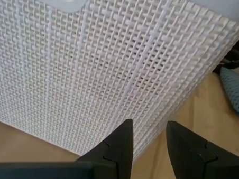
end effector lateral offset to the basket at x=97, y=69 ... Left: 4cm.
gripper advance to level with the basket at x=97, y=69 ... 3cm.
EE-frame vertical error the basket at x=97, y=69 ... Up: 3cm.
